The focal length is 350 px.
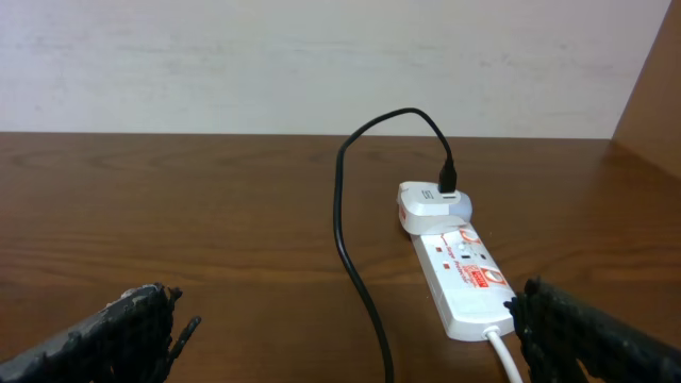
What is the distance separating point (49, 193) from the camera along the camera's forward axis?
439 millimetres

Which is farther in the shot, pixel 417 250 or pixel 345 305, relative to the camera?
pixel 417 250

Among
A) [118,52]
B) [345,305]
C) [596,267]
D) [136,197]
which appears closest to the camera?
[345,305]

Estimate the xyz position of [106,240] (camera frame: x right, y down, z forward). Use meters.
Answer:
(-0.245, 0.054, 0.364)

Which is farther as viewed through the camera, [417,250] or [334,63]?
[334,63]

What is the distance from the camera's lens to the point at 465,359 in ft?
0.851

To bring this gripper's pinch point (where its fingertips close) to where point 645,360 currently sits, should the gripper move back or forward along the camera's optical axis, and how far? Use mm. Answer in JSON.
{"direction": "back", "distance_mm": 38}

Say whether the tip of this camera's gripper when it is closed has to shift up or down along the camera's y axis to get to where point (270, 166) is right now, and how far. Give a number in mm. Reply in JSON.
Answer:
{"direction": "up", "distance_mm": 70}

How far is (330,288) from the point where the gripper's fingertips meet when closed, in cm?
22.8

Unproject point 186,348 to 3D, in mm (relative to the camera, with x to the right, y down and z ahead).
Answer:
(-115, 121, 262)

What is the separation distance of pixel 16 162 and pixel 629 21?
0.968 meters

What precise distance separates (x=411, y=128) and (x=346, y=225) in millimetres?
302

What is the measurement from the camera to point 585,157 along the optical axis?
57.5cm

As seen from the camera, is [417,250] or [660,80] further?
[660,80]

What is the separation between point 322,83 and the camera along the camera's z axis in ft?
1.885

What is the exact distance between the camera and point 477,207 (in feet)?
1.438

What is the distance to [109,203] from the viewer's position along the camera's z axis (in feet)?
1.384

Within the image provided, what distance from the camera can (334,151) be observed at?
0.562m

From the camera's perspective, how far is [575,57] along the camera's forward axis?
0.574m

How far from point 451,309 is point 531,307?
208 mm

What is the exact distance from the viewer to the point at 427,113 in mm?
612

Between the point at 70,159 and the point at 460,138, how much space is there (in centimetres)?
63.9

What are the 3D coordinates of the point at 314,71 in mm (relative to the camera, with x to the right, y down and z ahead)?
(-38, -193, 564)

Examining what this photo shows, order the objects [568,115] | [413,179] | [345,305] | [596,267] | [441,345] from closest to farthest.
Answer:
[441,345] < [345,305] < [596,267] < [413,179] < [568,115]

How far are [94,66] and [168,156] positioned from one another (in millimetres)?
188

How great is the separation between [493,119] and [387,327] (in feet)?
1.587

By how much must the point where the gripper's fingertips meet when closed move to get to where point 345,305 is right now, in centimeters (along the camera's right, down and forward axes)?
(0.7, 6.6, 20.6)
